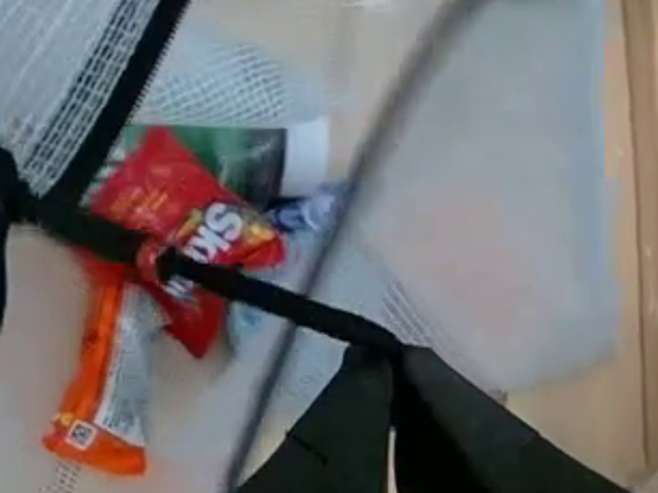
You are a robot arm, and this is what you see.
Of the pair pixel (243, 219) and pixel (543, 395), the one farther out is pixel (543, 395).
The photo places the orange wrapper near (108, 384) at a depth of 27.5cm.
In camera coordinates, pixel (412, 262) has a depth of 32.3cm.
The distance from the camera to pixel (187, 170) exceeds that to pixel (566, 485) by 21.6cm.
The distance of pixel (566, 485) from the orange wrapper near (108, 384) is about 24.2cm.
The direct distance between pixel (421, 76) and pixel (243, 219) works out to 14.6cm.
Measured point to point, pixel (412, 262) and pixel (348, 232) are 3.3cm apart.
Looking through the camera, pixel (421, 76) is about 36.3cm away.
